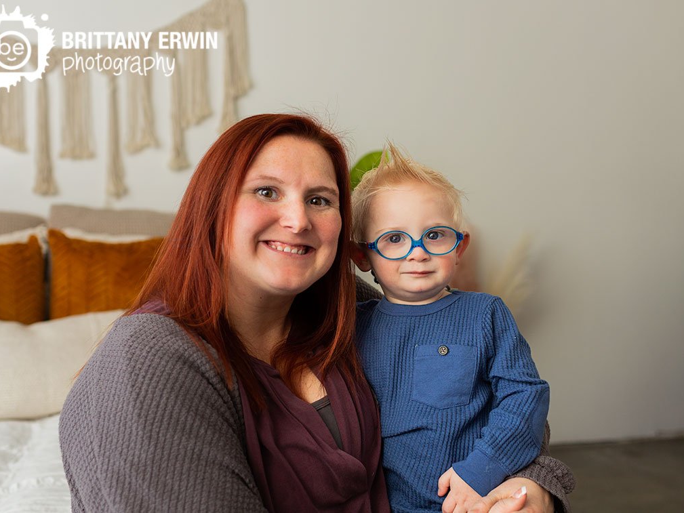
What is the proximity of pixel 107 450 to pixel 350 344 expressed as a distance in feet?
1.90

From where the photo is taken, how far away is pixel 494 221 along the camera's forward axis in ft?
12.2

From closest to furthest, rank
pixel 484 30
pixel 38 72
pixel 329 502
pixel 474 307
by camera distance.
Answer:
pixel 329 502
pixel 474 307
pixel 38 72
pixel 484 30

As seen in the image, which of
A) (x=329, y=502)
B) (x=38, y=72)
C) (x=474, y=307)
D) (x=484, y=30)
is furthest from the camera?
(x=484, y=30)

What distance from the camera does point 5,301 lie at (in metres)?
2.42

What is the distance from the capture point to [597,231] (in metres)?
3.88

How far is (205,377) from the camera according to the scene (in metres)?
1.00

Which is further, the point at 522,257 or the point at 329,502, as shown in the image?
the point at 522,257

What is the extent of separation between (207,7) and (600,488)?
115 inches

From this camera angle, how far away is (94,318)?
2400 millimetres

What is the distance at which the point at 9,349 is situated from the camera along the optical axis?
2207 millimetres

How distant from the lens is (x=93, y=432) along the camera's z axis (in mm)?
909

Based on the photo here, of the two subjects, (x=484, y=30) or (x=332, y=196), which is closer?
(x=332, y=196)

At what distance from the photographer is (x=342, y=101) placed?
3.41 metres

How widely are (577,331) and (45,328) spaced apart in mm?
2808

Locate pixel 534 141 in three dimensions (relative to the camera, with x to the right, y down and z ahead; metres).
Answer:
(1.02, -0.61, 3.72)

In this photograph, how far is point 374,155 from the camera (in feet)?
9.90

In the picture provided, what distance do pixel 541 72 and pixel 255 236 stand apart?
2.95 meters

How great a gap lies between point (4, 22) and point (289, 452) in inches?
104

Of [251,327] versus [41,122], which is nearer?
[251,327]

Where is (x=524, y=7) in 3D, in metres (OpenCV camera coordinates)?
(0.95, -1.30, 3.65)

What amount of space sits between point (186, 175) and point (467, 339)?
2.22 metres

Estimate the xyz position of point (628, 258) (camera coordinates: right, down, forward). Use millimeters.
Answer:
(1615, 11, 3950)
